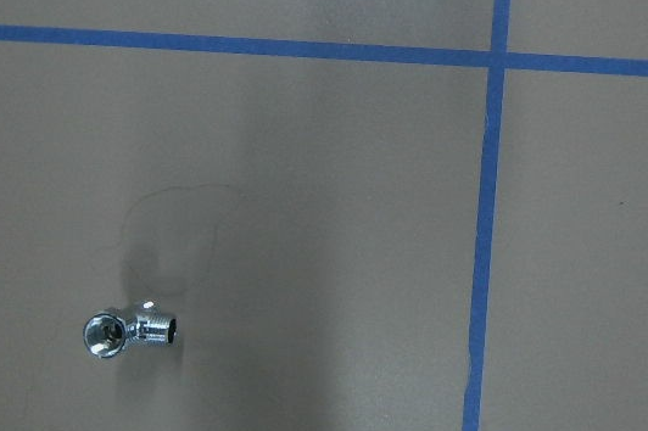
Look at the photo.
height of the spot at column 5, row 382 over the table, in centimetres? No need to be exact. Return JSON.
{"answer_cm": 0}
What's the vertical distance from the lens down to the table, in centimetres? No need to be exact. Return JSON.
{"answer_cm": 36}
